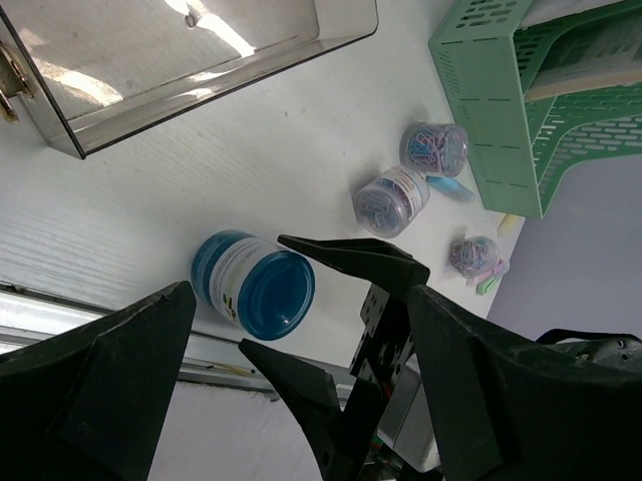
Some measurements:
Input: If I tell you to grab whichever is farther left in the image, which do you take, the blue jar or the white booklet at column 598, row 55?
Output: The blue jar.
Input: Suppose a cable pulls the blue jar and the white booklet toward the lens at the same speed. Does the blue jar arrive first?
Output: Yes.
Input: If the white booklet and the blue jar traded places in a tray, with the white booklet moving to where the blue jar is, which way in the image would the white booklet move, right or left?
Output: Left.
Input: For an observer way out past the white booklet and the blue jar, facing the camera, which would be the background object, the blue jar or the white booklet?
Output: The blue jar.
